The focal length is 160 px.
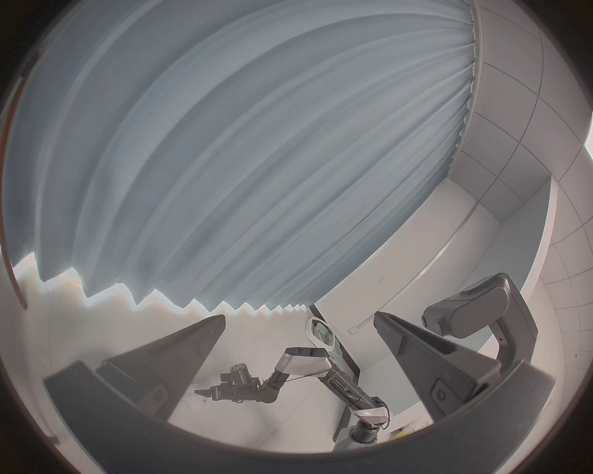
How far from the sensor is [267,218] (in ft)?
1.85

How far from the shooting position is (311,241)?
0.86 metres

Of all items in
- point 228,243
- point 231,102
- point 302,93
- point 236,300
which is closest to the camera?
point 231,102

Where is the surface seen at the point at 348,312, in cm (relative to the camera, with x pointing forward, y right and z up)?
(187.5, 63.9, -95.2)

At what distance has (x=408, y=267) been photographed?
5.506 feet

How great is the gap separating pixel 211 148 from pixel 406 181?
1223mm

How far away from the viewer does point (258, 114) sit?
35.8 cm

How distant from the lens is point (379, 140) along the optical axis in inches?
22.44

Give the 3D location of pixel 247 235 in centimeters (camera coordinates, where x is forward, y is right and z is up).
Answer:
(57.2, -18.6, 0.6)

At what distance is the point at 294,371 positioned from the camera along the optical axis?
0.35 metres

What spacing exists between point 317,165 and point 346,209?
355 mm

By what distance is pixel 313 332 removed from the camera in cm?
157.8

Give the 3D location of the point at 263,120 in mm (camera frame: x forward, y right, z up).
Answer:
(365, -94, 316)

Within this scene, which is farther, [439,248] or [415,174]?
[439,248]

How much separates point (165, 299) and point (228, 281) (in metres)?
0.35

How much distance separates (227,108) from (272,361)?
127.9cm

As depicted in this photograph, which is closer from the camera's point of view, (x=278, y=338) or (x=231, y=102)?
(x=231, y=102)

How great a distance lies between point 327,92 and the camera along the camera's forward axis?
1.142 ft

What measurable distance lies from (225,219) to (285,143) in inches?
13.08

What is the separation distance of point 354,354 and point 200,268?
203.2cm

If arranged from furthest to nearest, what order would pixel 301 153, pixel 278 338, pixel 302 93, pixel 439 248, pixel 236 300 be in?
pixel 439 248, pixel 278 338, pixel 236 300, pixel 301 153, pixel 302 93

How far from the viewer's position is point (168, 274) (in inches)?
22.31

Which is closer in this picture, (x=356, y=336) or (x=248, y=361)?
(x=248, y=361)
